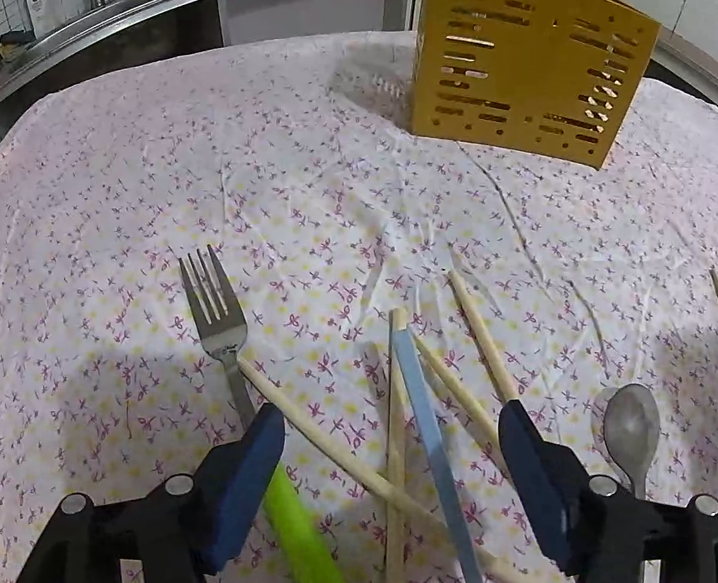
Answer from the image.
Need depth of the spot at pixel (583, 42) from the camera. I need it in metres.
0.177m.
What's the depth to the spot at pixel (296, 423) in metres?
0.146m.
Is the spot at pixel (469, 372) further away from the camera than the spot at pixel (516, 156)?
No.
